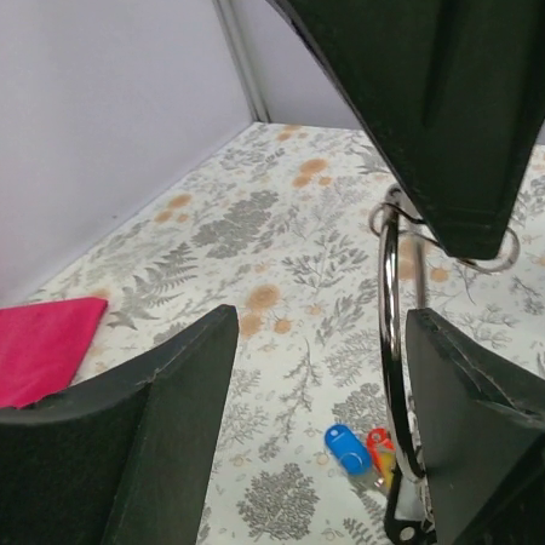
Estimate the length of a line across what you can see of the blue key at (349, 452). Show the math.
Physical size ≈ 4.6 cm
Opposite edges: (330, 427), (365, 471)
Apparent size = √((365 - 330)² + (471 - 427)²) = 56 px
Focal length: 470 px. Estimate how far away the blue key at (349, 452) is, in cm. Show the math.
Distance = focal length × physical size / apparent size = 470 × 4.6 / 56 = 38.6 cm
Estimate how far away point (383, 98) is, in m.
0.093
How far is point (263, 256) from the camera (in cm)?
59.2
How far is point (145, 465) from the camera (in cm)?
7.9
